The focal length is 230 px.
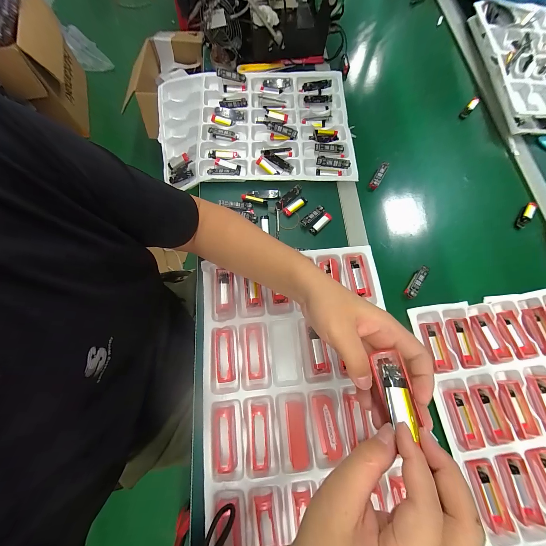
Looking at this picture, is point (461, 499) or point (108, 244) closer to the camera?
point (461, 499)

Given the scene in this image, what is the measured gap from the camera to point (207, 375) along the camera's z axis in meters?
0.366

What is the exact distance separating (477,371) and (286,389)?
12.66 inches

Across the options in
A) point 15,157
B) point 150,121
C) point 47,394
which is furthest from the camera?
point 150,121

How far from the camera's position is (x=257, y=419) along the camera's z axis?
1.217ft

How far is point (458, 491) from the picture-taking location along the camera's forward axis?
147 millimetres

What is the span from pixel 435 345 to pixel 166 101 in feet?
2.626

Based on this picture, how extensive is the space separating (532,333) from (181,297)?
0.688 metres

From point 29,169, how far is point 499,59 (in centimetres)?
104.8

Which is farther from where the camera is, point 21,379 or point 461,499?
point 21,379

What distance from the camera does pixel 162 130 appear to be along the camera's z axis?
0.557 meters

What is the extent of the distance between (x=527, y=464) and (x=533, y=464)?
0.016 m

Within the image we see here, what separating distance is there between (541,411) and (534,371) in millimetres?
61

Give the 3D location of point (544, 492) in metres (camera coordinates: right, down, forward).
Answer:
(0.411, 0.333, 0.351)

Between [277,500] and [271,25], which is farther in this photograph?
[271,25]

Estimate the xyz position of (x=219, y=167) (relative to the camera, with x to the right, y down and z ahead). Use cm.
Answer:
(-11.3, -22.3, 49.2)

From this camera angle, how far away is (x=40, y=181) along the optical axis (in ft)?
0.592

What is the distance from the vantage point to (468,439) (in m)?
0.361

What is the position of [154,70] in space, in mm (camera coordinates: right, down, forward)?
(-650, -1115, 1276)

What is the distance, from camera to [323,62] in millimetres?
634

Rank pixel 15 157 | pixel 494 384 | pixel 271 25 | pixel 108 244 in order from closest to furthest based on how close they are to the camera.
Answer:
pixel 15 157, pixel 108 244, pixel 494 384, pixel 271 25

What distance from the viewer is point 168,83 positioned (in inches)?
23.12

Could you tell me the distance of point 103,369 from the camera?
0.817 ft
